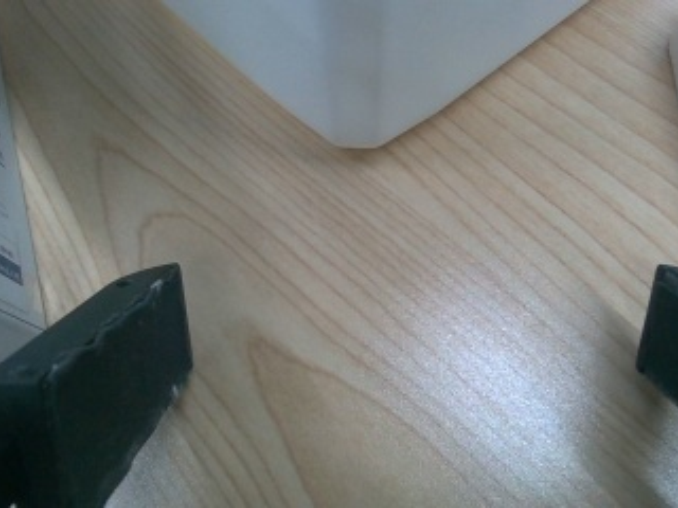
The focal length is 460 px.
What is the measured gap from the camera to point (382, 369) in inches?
3.81

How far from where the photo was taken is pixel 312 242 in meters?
0.111

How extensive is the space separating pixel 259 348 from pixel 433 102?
7.2 centimetres

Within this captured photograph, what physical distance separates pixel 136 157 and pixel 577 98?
123mm

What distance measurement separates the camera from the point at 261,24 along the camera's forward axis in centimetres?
10.0

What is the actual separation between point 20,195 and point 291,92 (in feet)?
0.240

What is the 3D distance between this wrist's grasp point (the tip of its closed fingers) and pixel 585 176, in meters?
0.054

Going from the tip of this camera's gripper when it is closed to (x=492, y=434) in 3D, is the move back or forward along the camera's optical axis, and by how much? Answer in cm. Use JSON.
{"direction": "back", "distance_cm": 2.2}

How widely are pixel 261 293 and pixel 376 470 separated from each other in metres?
0.045

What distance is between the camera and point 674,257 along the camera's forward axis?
0.337ft

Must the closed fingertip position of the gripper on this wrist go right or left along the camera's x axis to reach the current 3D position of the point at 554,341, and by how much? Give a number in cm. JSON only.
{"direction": "right", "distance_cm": 3.0}

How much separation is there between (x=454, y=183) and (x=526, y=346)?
0.145 ft

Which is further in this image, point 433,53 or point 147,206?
point 147,206

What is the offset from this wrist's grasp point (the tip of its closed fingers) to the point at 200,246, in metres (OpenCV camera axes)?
(-0.050, -0.008, 0.002)

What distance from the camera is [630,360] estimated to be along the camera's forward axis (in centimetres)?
9.3

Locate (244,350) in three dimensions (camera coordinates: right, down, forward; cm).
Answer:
(-2.0, 2.1, 10.1)

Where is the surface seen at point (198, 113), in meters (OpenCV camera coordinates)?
(-0.039, -0.040, 0.132)

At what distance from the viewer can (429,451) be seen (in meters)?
0.089

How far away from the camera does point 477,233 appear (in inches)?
4.30

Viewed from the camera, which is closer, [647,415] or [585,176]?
[647,415]

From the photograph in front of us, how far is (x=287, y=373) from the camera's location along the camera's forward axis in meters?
0.098

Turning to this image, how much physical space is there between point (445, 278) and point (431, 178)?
2.8 centimetres

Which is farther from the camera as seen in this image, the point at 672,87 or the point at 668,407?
the point at 672,87

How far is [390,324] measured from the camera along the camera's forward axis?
101 mm

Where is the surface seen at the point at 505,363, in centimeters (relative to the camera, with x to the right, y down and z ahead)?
(3.5, 2.3, 9.5)
